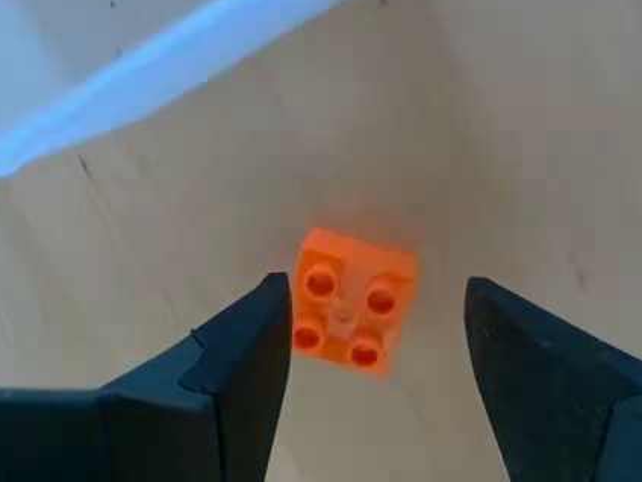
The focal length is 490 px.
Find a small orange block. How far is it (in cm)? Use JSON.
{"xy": [353, 300], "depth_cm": 13.0}
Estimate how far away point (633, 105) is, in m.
0.128
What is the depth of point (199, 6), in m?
0.135
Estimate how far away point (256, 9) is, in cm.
13.0
